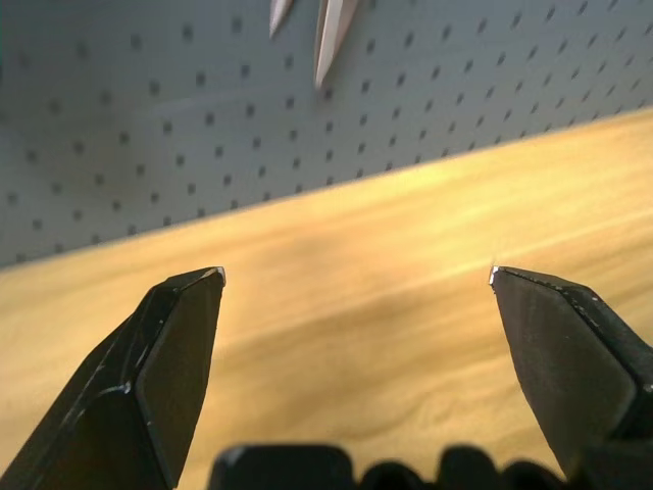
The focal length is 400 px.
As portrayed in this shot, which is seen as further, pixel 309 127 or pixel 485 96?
pixel 485 96

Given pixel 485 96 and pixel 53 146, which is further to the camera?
pixel 485 96

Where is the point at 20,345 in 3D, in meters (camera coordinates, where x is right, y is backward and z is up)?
(-0.178, -0.232, -0.058)

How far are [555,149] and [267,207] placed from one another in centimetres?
24.0

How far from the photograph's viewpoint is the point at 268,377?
21.6 cm

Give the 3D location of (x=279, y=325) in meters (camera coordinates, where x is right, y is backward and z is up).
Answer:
(-0.027, -0.234, -0.046)

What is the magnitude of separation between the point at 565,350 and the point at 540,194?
257 mm

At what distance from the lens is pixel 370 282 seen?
0.253 m

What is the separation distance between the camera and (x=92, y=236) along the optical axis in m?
0.267

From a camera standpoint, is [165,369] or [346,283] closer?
[165,369]

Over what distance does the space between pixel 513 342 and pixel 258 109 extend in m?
0.190

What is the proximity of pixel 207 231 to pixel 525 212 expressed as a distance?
0.226 metres

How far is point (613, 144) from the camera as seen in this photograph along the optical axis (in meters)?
0.330

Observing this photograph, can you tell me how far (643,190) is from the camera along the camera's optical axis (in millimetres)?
299

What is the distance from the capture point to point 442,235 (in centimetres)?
27.5

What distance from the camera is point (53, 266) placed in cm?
26.5

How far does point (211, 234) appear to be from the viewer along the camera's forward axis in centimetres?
27.7
